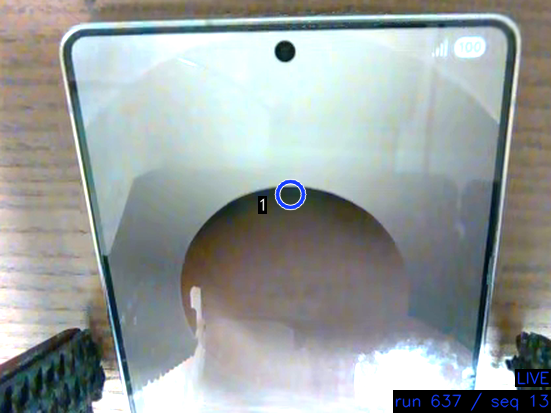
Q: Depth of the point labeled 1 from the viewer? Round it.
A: 3 in
